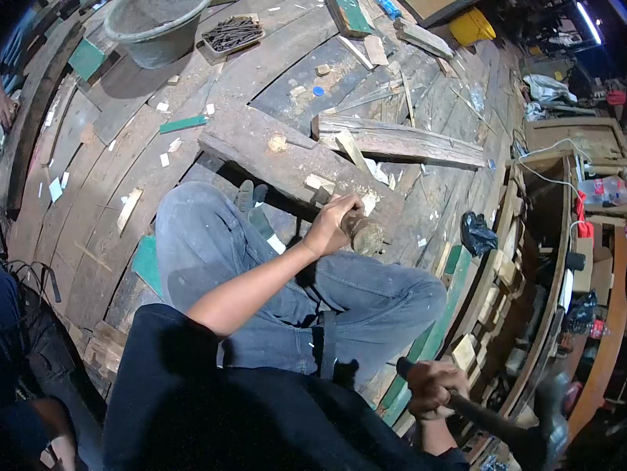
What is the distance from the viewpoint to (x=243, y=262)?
0.389 meters

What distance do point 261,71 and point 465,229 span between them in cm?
102.2

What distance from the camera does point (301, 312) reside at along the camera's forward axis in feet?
1.718

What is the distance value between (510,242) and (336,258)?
3.760 feet

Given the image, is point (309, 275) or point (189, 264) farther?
point (309, 275)

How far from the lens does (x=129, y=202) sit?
468 mm

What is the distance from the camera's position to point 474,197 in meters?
1.005

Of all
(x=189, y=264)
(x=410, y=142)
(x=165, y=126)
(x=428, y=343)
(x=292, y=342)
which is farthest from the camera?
(x=428, y=343)

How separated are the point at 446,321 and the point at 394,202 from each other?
604 mm

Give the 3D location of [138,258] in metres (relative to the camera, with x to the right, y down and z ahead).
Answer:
(-0.401, 0.055, 0.443)

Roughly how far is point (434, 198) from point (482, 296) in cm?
53.7

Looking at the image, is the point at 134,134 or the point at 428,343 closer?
the point at 134,134

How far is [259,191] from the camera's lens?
51.6cm

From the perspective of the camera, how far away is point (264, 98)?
579 mm

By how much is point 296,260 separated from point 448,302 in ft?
2.583

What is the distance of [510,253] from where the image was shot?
0.993 metres

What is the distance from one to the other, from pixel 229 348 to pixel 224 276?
0.124 m

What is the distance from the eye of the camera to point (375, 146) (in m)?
0.662

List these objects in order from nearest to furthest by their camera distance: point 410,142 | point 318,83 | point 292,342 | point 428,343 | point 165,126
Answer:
point 292,342
point 165,126
point 318,83
point 410,142
point 428,343

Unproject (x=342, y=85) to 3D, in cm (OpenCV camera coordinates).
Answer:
(9.1, -48.8, 67.0)

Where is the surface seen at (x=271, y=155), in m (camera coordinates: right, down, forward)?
(-0.097, -0.180, 0.518)

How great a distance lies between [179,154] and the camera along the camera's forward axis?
50.9 cm

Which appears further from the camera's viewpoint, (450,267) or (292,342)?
(450,267)
